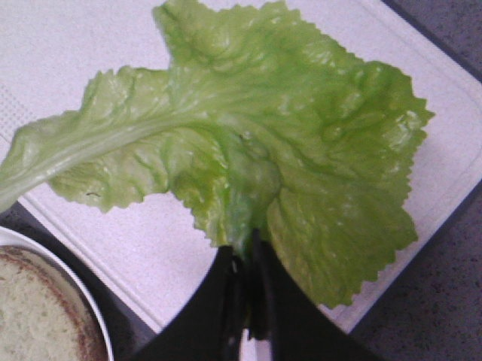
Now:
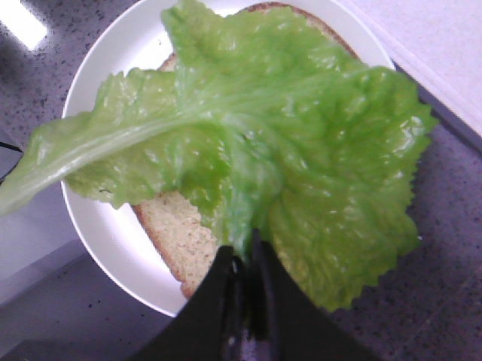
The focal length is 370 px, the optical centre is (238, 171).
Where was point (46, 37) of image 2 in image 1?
out of view
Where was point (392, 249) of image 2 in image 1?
moved
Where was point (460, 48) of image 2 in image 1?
[171, 278]
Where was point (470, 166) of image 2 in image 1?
out of view
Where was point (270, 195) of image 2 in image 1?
moved
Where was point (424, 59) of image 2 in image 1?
[139, 290]
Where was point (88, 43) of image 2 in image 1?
out of view
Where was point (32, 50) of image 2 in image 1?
out of view
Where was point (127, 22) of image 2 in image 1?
out of view
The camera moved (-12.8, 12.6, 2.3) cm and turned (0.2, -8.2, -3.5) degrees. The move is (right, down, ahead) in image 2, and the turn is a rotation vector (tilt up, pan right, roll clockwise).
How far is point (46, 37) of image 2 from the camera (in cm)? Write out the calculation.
In image 1: out of view, so can't triangulate
Estimated depth ≈ 23.6 cm
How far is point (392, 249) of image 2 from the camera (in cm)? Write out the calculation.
In image 1: it moved, so can't triangulate
Estimated depth ≈ 13.5 cm
